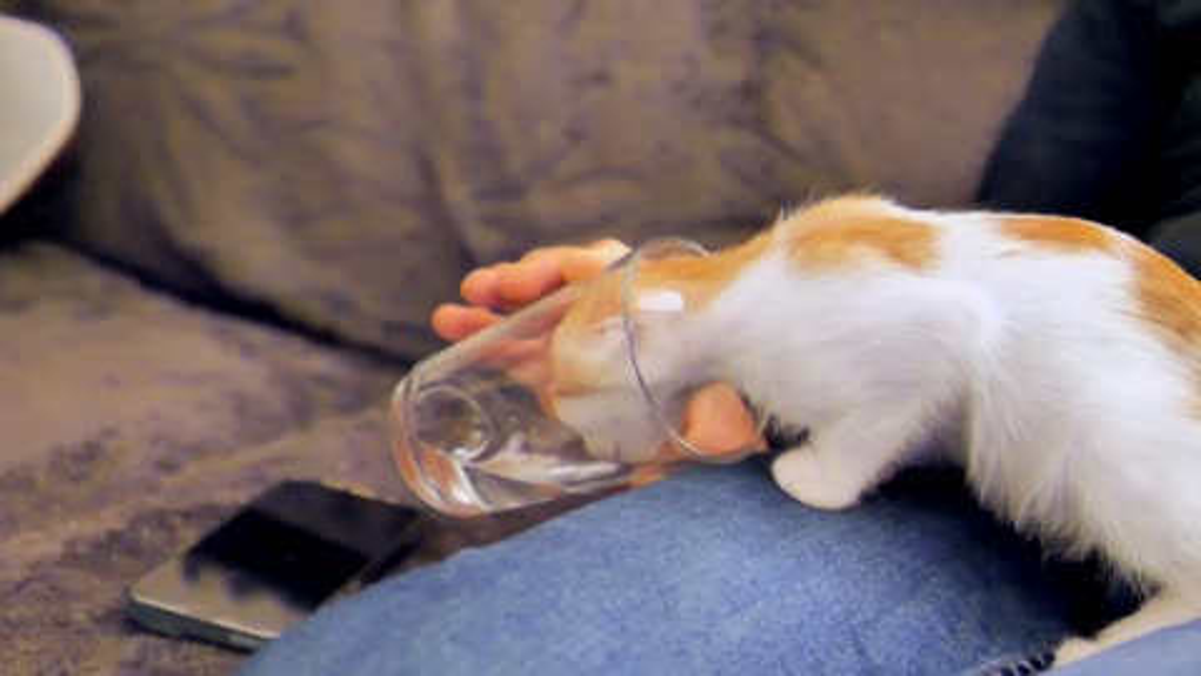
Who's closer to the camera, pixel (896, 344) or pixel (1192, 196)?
pixel (896, 344)
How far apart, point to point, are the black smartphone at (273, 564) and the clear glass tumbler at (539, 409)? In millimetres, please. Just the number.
117
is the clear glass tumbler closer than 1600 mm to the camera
yes
